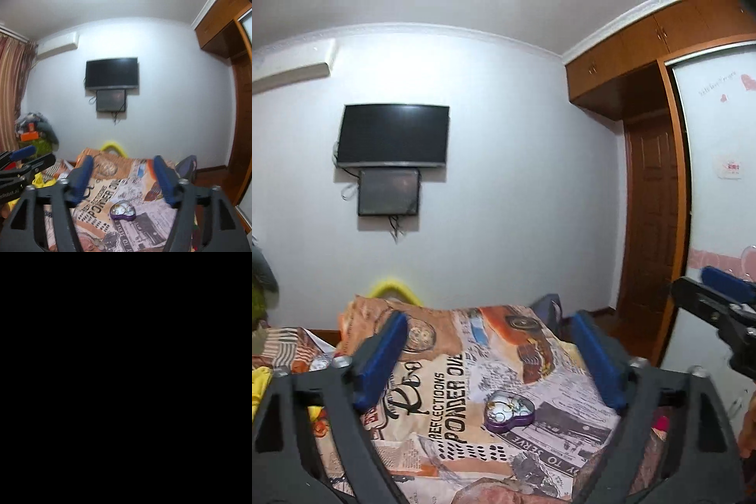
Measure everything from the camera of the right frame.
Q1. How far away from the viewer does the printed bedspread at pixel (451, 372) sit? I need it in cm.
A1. 51.2

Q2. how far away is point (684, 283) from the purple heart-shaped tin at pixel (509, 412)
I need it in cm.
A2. 41.5

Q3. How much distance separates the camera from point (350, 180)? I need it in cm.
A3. 123.1

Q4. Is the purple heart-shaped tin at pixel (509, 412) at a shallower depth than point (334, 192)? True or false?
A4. True.

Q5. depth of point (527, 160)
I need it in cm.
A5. 169.4

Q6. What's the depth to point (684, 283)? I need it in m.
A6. 0.121

